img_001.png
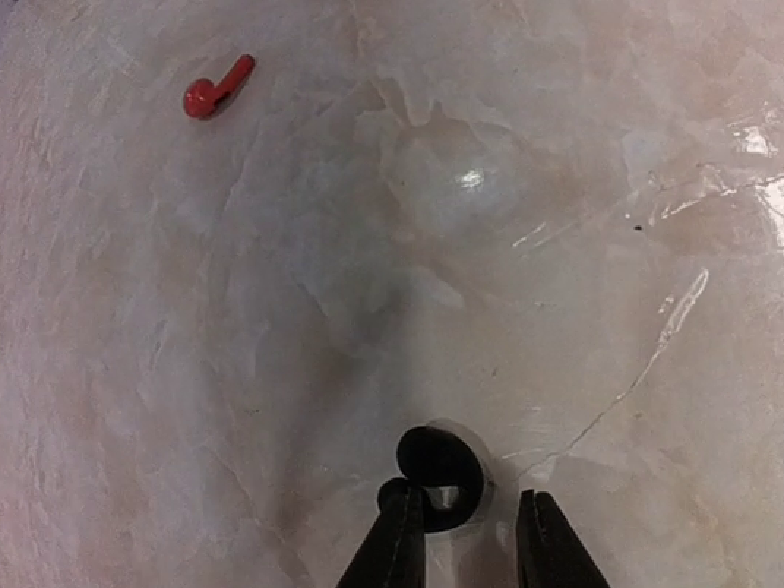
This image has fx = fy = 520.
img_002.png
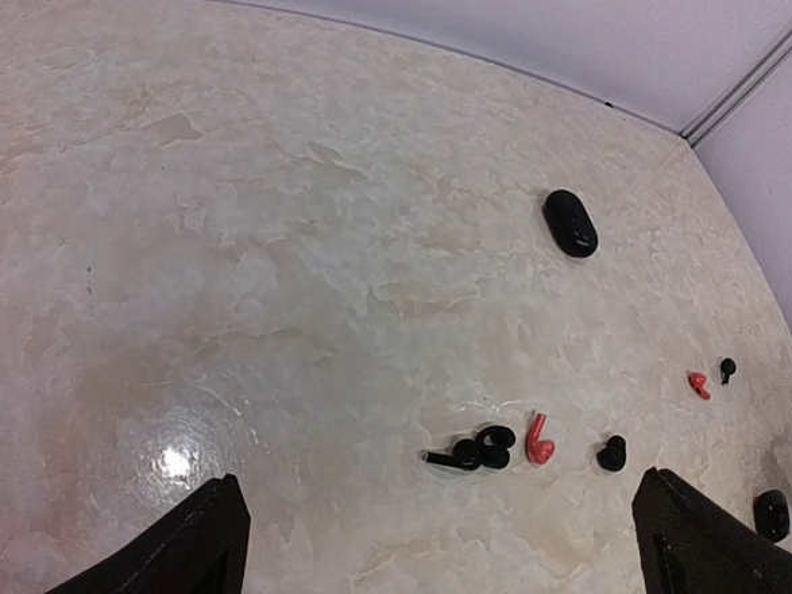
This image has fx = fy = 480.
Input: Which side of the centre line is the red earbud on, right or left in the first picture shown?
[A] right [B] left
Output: B
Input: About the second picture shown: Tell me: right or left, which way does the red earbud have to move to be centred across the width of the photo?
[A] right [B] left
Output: B
